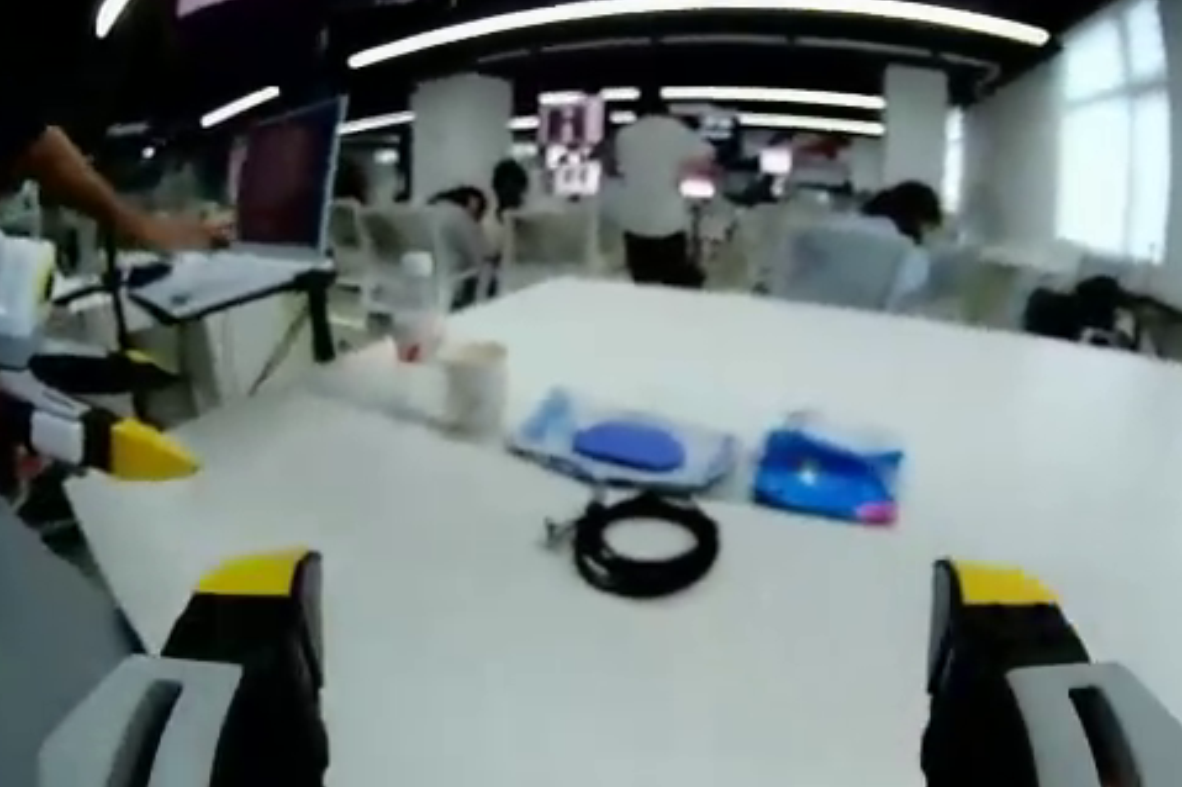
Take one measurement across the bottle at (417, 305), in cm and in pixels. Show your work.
Actual size: about 11.4 cm
Edges: (417, 252), (417, 361)
Apparent size = 361 - 252 = 109 px
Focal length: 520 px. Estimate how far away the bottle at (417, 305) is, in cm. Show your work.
Distance from the camera = focal length * actual size / apparent size = 520 * 11.4 / 109 = 54.4 cm
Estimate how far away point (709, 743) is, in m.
0.199
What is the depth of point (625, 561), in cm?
33.3
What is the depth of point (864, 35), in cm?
416.1
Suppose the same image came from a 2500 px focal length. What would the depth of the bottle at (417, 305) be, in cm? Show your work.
Distance from the camera = focal length * actual size / apparent size = 2500 * 11.4 / 109 = 261.5 cm
